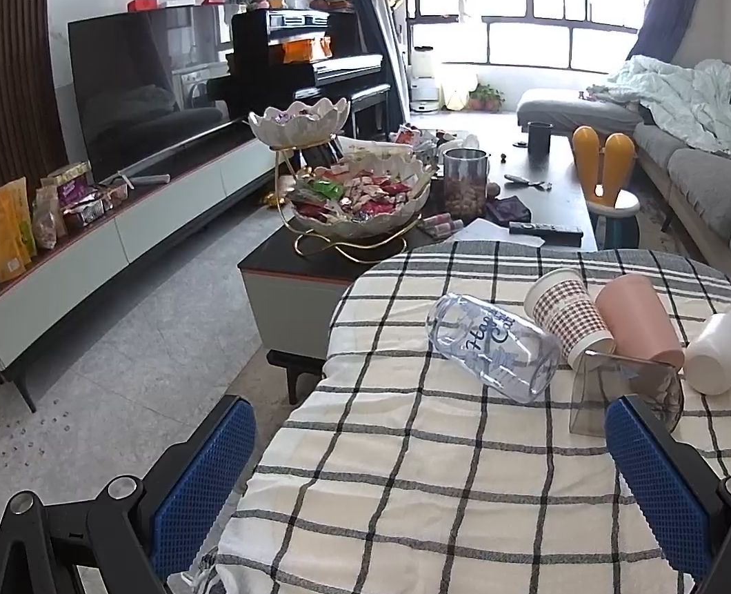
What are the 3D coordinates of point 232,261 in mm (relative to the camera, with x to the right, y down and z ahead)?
(-589, -148, 1795)

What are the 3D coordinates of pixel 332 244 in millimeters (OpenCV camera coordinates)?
(-61, -96, 777)

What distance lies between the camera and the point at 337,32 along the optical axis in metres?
3.047

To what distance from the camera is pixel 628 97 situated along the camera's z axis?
78.57 inches

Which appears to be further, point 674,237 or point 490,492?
point 674,237

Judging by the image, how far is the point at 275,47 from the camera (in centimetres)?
220.0

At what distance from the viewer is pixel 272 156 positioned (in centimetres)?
228.9

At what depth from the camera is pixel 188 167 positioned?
1.773 m

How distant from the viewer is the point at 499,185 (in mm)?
1086

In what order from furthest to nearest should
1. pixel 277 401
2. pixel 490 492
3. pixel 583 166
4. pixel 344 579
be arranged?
1. pixel 583 166
2. pixel 277 401
3. pixel 490 492
4. pixel 344 579

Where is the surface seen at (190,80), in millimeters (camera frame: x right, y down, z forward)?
(-972, -1117, 1910)

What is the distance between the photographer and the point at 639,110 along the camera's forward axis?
1.918 metres

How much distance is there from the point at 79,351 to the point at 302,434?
143.8 cm

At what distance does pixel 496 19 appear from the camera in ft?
11.895

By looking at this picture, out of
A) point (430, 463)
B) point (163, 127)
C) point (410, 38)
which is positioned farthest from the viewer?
point (410, 38)

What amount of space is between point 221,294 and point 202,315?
0.135 m

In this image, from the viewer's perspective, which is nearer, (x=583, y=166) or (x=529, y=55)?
(x=583, y=166)

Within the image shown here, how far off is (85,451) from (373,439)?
1.070 meters

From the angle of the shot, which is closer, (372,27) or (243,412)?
(243,412)

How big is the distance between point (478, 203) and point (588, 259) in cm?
38.2

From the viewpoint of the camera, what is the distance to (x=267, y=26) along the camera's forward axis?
207.1 cm

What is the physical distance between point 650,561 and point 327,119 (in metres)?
0.752

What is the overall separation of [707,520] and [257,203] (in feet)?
8.078
